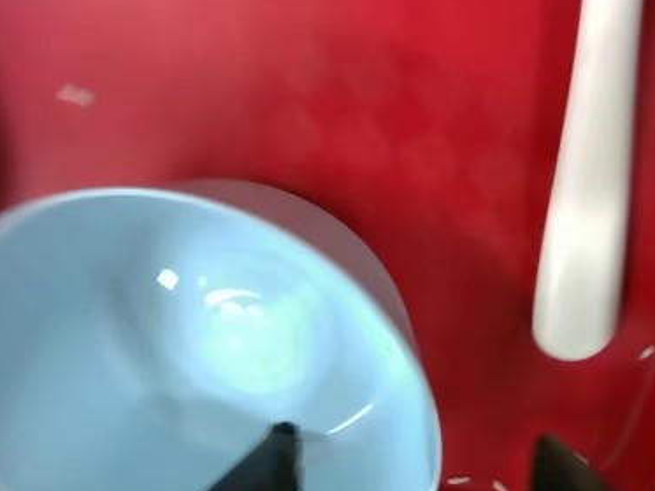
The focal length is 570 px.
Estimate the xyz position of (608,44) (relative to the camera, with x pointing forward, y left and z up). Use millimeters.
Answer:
(114, -60, 43)

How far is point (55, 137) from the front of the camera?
165 mm

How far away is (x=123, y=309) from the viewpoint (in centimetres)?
17.1

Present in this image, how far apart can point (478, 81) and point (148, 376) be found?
0.420ft

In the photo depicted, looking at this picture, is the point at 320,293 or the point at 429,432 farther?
the point at 320,293

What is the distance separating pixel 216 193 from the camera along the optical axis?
148 mm

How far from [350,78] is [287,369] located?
0.087 metres

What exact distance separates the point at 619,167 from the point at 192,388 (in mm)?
138

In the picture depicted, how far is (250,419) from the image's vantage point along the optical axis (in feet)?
0.603

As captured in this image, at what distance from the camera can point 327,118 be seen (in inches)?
5.71

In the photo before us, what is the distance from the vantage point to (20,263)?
0.137m

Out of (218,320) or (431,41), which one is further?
(218,320)

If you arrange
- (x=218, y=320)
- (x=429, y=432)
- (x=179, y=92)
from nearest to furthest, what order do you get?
(x=429, y=432)
(x=179, y=92)
(x=218, y=320)

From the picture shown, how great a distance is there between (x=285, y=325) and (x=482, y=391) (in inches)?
2.41

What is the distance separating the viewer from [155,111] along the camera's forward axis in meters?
0.155

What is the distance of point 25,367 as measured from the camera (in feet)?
0.508

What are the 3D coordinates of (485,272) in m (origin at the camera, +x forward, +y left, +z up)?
(0.150, -0.043, -0.007)

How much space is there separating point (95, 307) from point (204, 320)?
0.029 metres

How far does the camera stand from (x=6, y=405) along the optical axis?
153mm

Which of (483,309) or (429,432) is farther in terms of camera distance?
(483,309)

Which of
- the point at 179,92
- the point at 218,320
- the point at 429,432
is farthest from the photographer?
the point at 218,320

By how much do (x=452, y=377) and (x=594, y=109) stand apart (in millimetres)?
86

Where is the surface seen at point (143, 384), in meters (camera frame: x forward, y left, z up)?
(0.180, 0.054, -0.042)
